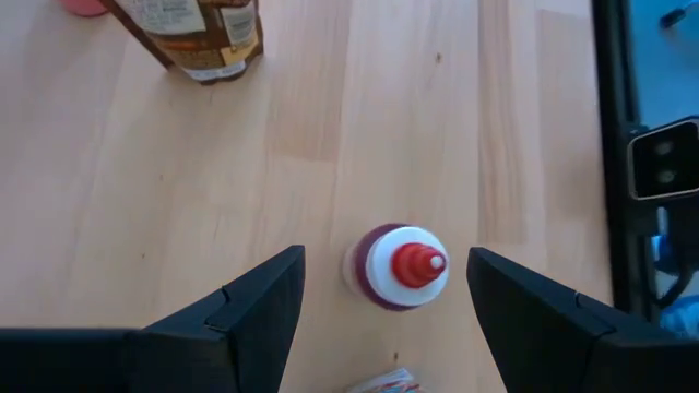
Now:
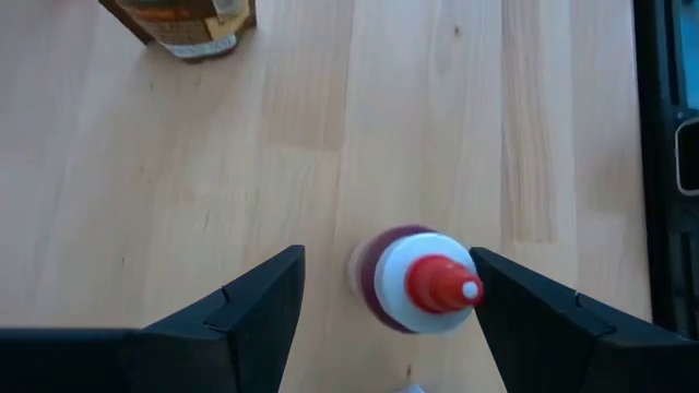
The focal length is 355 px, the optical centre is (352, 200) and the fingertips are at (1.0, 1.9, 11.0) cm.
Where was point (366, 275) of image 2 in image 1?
[359, 267]
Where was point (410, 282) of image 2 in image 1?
[394, 264]
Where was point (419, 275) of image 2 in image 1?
[402, 259]
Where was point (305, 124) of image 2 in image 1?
[305, 138]
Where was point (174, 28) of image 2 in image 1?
[193, 56]
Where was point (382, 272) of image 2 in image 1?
[372, 261]
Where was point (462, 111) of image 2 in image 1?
[444, 127]
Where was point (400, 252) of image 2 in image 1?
[386, 242]
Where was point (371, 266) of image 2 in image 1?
[363, 258]
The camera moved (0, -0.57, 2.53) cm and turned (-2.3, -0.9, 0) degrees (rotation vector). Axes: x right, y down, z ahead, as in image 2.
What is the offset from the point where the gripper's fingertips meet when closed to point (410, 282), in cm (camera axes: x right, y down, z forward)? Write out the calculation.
Same point in image 1: (394, 264)
Lens distortion: small
Without the rotation = (394, 264) rotated by (2.3, 0.9, 0) degrees = (399, 249)
Shift in y = 249 - 282 = -33 px
Pixels from centre = 249 - 200 = 49 px
Depth = (focal length · move down - pixels from centre · move ahead) / shift = (355 · (-0.57) - 49 · 2.53) / (-33) = (-202.35 - 123.97) / (-33) = -326.32 / (-33) = 9.9 cm
Right of the camera = (x - centre x) · depth / focal length = (410 - 352) · 9.9 / 355 = 1.6 cm
Down from the camera = (y - centre y) · depth / focal length = (282 - 200) · 9.9 / 355 = 2.3 cm
Offset = (right, down, depth) - fingertips = (1.6, 2.3, 9.9) - (1.0, 1.9, 11.0) = (0.6, 0.4, -1.1) cm
Would the fingertips close on that exact spot? yes
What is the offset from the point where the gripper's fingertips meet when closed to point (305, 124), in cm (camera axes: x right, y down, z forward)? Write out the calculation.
Same point in image 1: (305, 138)
Lens distortion: small
Without the rotation = (305, 138) rotated by (2.3, 0.9, 0) degrees = (310, 123)
Shift in x = 310 - 305 = 5 px, too small to triangulate
Depth ≈ 19.8 cm
Right of the camera = (x - centre x) · depth / focal length = (305 - 352) · 19.8 / 355 = -2.6 cm
Down from the camera = (y - centre y) · depth / focal length = (124 - 200) · 19.8 / 355 = -4.2 cm
Offset = (right, down, depth) - fingertips = (-2.6, -4.2, 19.8) - (1.0, 1.9, 11.0) = (-3.6, -6.1, 8.8) cm
Would the fingertips close on that exact spot? no
